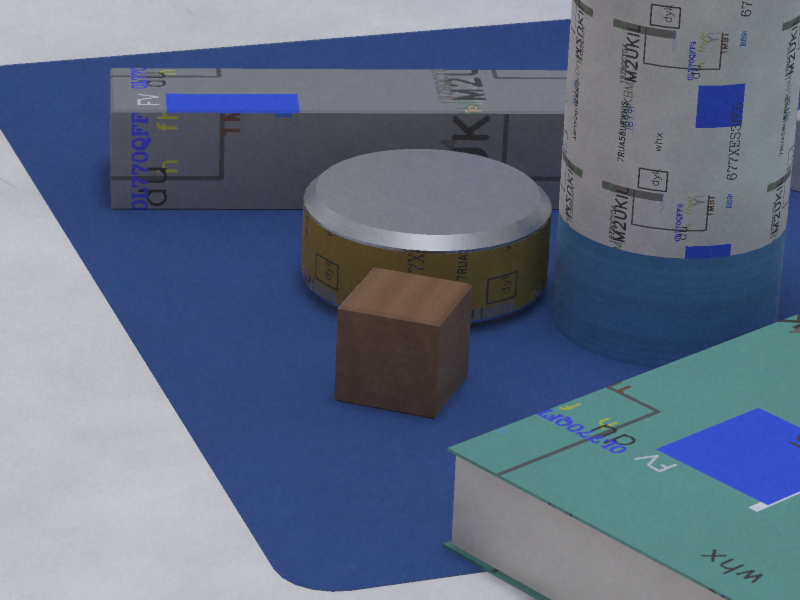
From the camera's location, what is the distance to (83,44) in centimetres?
130.0

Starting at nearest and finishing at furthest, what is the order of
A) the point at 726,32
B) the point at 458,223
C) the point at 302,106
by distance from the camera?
the point at 726,32 < the point at 458,223 < the point at 302,106

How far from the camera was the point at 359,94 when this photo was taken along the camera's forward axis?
1147 mm

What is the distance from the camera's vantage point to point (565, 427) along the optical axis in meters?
0.92

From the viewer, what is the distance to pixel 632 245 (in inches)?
40.18

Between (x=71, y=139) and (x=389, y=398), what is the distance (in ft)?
0.84

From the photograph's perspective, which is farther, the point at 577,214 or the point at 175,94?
the point at 175,94

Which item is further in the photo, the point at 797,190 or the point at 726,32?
the point at 797,190

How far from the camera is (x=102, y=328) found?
1.05 m

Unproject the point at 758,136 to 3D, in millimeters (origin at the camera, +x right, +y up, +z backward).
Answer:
(115, 52, -1009)

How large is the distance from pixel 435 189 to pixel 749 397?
6.92 inches

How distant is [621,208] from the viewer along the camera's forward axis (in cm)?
101.8

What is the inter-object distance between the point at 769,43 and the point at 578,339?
0.399 feet

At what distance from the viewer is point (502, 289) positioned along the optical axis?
1054 mm

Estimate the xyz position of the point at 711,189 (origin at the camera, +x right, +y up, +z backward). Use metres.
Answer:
(0.100, 0.035, -1.010)

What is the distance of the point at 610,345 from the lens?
3.407 ft
